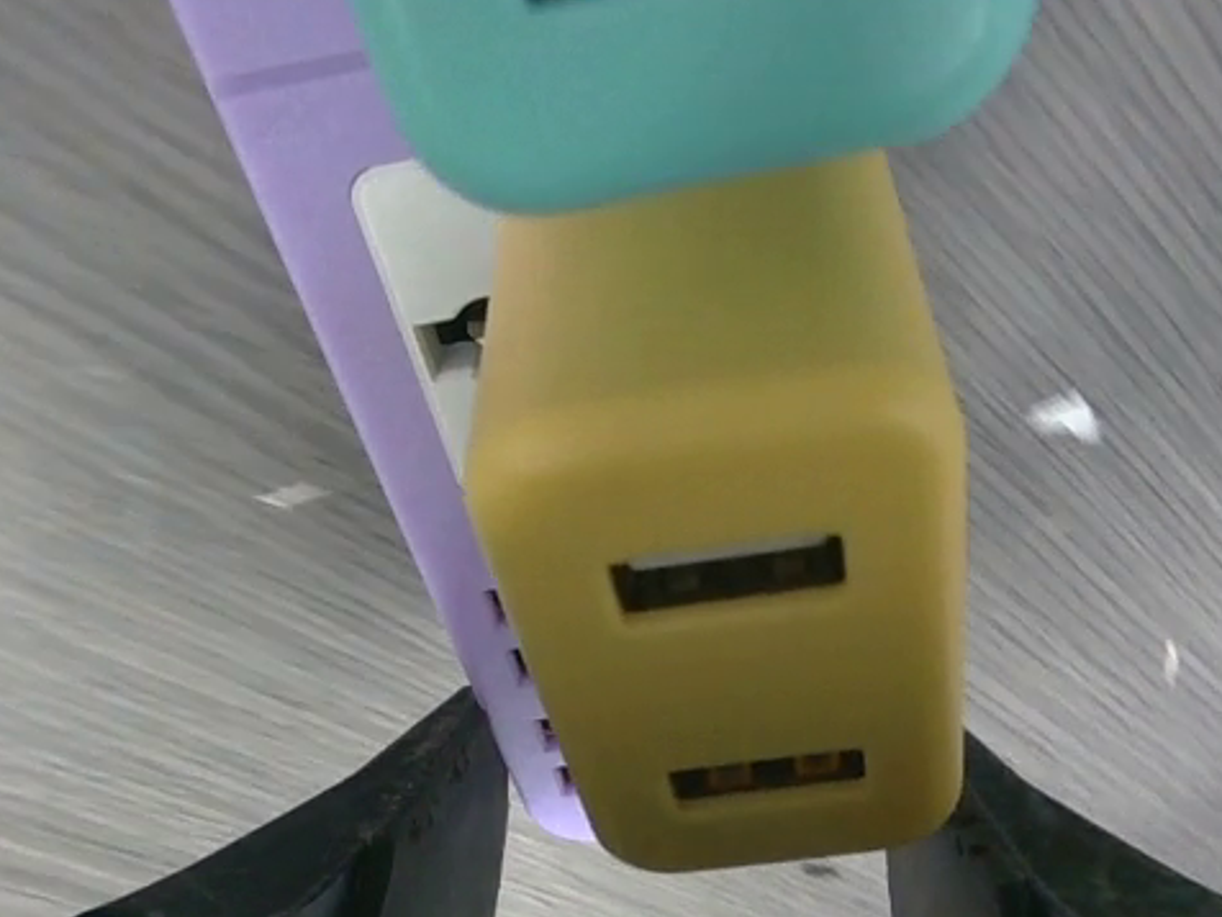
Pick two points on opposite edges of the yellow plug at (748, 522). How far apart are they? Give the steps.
Actual span ≈ 2.9 cm
Endpoints: (492, 567), (963, 485)
Span in the image = √((963 − 492)² + (567 − 485)²) = 478 px
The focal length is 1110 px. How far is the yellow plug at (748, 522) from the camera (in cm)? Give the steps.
Distance = focal length × actual span / span in the image = 1110 × 2.9 / 478 = 6.7 cm
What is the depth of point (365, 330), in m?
0.09
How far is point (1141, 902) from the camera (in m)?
0.08
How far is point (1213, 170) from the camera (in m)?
0.14
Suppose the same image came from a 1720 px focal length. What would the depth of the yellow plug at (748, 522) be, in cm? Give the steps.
Distance = focal length × actual span / span in the image = 1720 × 2.9 / 478 = 10.4 cm
